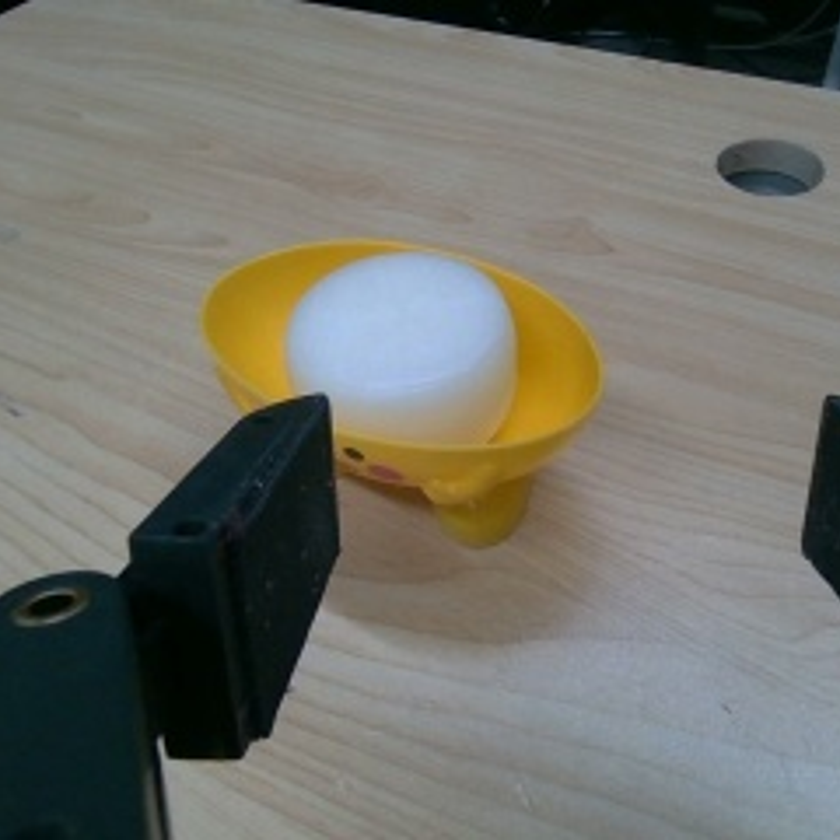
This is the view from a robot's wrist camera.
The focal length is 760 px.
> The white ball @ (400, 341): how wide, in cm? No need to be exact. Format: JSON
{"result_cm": 6}
